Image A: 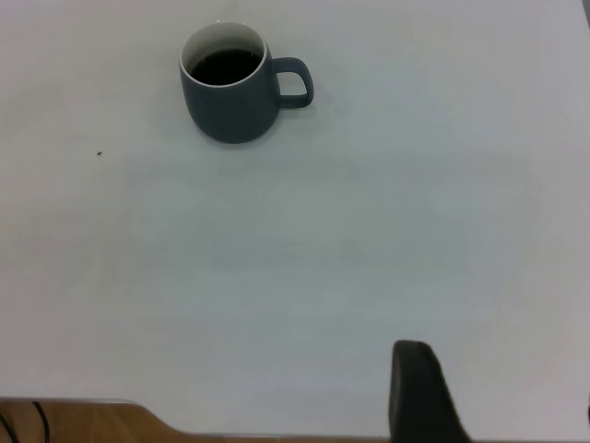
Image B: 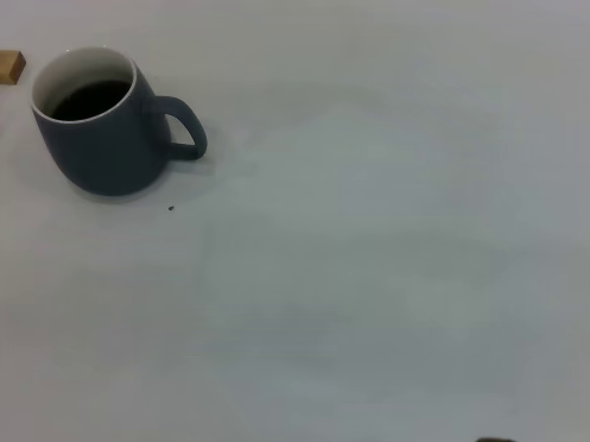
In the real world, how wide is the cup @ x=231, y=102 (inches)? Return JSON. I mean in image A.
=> {"answer_in": 4.0}
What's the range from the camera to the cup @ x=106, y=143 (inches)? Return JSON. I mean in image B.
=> {"answer_in": 21.7}
